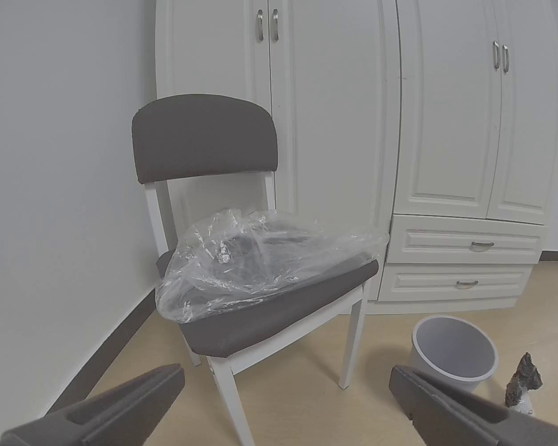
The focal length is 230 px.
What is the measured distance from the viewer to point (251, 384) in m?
0.596

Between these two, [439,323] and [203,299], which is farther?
[439,323]

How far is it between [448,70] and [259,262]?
2.724ft

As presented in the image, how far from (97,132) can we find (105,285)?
0.562 metres

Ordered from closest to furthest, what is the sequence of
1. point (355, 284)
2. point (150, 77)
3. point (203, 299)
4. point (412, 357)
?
point (203, 299), point (355, 284), point (412, 357), point (150, 77)

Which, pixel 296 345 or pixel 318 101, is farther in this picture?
pixel 296 345

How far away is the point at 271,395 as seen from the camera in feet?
1.834

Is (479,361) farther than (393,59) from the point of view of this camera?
No

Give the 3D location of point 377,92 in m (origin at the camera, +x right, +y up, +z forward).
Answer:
(0.294, 0.406, 0.634)

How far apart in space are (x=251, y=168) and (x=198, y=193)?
0.876 ft

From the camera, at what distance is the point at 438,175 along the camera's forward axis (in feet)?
2.230

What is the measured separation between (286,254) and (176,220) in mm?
619

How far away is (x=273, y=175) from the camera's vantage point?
71.0 centimetres

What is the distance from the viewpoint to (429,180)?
0.689 m

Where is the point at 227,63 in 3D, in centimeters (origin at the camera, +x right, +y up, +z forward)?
(-16.2, 51.1, 65.8)

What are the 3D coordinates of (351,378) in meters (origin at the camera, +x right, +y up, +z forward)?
(0.228, -0.480, 0.596)

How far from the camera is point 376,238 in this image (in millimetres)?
431

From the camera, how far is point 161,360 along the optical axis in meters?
0.681

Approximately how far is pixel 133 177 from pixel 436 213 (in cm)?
120.8

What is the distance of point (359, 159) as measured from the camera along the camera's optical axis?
70.4cm

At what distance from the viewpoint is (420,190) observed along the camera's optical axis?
703mm

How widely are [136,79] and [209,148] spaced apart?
28.67 inches

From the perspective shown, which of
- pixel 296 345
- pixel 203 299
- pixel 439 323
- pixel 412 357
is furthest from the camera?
pixel 296 345
